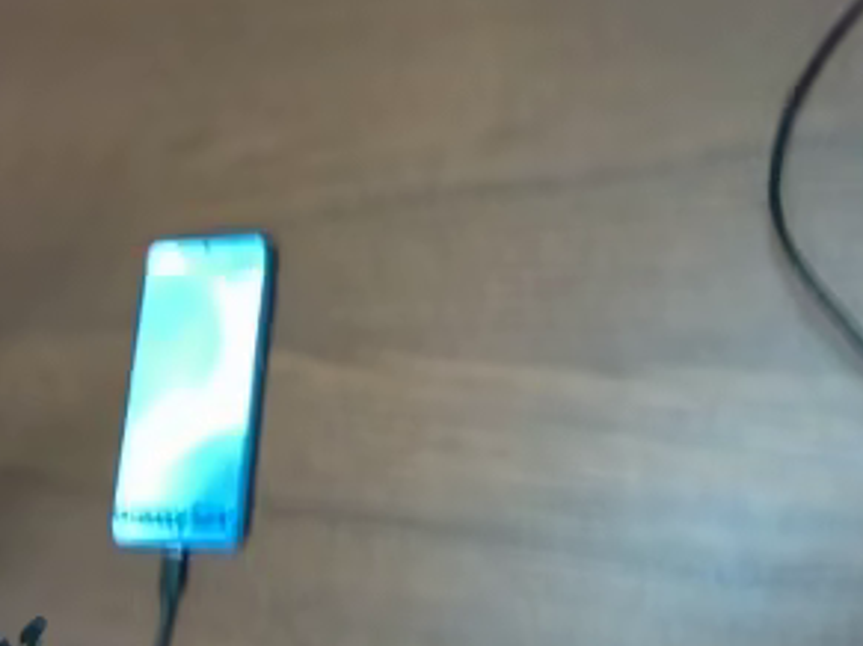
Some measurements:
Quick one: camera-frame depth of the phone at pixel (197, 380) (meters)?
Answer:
Roughly 0.486 meters.
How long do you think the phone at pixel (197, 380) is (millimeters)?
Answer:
It's about 161 millimeters long.
